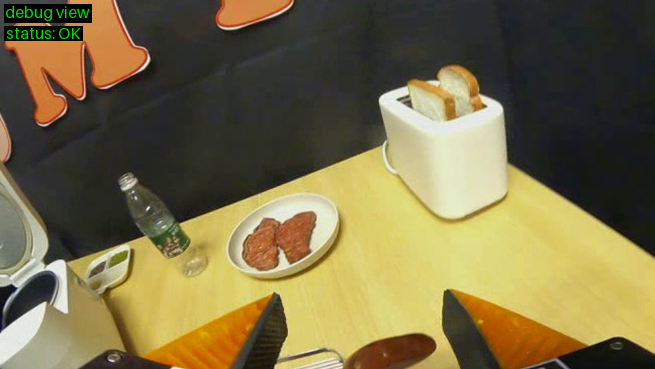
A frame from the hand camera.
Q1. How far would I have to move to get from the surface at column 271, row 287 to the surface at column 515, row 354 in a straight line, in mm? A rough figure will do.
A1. Around 388 millimeters.

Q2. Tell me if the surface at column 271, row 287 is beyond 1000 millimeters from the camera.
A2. Nope.

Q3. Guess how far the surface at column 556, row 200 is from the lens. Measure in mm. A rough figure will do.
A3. Around 354 millimeters.

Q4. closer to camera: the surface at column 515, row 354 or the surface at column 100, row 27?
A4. The surface at column 515, row 354.

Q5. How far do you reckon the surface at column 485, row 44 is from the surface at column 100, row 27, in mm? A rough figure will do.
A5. Around 879 millimeters.

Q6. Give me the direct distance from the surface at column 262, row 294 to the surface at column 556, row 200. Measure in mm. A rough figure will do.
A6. Around 424 millimeters.

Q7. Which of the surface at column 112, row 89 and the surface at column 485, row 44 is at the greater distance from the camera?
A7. The surface at column 485, row 44.

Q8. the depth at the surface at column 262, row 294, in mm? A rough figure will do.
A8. Around 421 millimeters.

